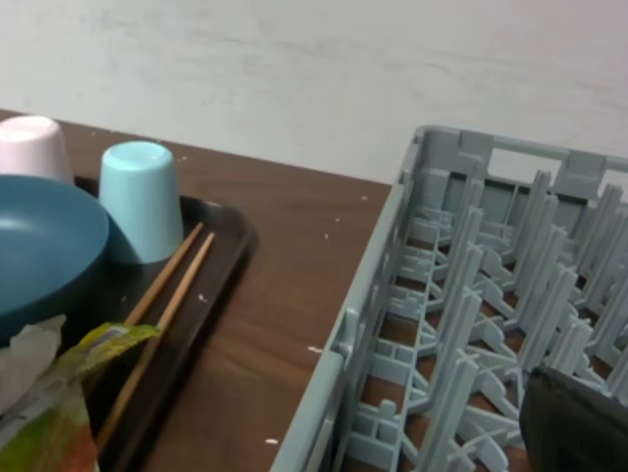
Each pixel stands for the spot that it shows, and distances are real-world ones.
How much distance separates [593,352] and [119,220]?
0.367 meters

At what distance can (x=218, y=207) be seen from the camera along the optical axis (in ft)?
1.606

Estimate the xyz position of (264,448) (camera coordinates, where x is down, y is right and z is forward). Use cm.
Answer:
(11.9, -2.8, 29.0)

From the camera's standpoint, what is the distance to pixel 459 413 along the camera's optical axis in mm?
250

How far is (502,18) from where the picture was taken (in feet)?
1.722

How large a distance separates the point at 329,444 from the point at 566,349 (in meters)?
0.135

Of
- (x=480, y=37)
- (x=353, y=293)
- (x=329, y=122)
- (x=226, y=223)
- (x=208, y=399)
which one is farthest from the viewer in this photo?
(x=329, y=122)

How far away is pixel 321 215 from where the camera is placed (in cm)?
53.8

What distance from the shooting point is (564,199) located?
1.635ft

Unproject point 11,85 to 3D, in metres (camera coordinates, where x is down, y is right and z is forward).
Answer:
(-0.211, -0.423, 0.680)

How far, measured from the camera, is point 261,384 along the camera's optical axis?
33.0cm

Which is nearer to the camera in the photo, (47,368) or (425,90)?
(47,368)

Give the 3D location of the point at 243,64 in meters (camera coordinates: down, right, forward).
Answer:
(-0.200, -0.083, 0.598)

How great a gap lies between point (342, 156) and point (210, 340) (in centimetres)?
33.2

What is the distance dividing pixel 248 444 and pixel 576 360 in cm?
17.9

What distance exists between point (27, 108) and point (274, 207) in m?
0.420

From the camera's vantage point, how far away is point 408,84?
571 millimetres

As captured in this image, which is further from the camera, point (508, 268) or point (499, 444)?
point (508, 268)

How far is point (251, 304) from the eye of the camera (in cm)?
39.7

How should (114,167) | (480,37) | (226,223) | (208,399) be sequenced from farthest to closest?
(480,37), (226,223), (114,167), (208,399)

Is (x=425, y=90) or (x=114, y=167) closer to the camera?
(x=114, y=167)

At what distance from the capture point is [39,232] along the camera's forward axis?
41.0 cm

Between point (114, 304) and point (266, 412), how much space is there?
14.2 centimetres
